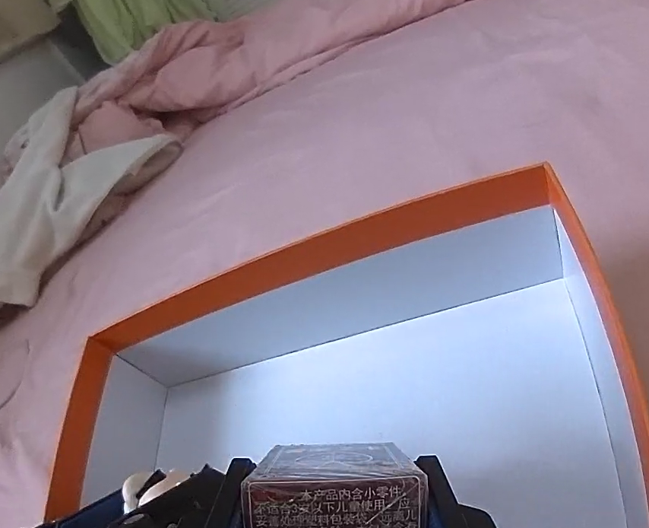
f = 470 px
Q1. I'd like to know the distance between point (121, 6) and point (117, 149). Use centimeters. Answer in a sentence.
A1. They're about 68.8cm apart.

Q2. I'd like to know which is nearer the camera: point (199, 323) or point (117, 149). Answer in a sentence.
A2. Point (199, 323) is closer to the camera.

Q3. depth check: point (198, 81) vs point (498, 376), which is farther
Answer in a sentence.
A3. That would be point (198, 81).

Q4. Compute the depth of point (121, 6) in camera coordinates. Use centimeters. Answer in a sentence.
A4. It's roughly 117.5cm from the lens.

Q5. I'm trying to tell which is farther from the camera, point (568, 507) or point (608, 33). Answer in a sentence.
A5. Point (608, 33) is further away.

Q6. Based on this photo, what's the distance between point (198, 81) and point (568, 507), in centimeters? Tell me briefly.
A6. About 107.2cm apart.

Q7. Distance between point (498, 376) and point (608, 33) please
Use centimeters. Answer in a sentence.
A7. My estimate is 43.6cm.

